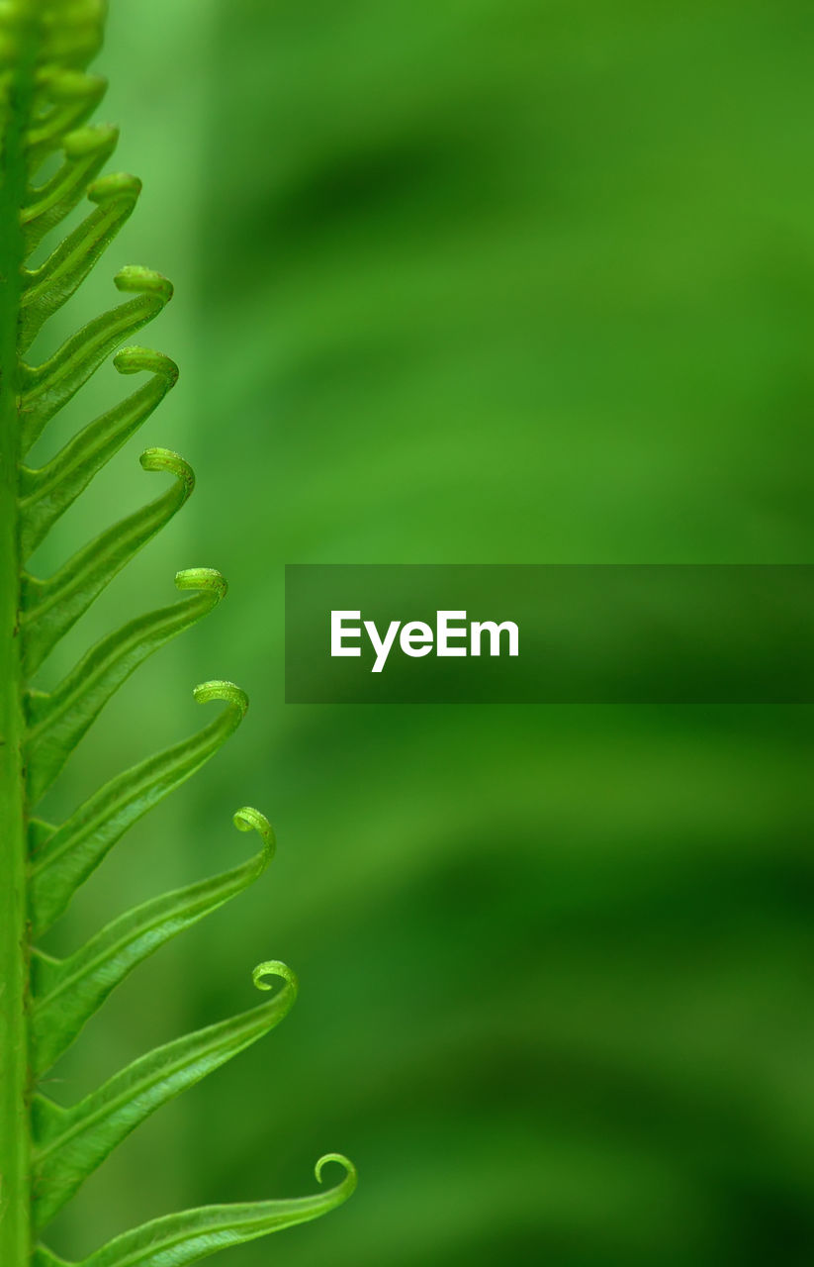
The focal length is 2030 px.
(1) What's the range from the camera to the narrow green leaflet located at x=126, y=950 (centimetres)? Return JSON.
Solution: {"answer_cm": 18.4}
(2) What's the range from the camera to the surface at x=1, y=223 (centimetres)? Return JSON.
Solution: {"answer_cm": 16.9}
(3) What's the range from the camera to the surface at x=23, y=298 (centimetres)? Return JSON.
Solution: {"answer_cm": 17.3}
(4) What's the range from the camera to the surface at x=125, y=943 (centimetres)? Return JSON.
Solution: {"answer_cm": 18.3}
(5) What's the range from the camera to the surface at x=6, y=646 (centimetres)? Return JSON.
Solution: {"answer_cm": 17.8}
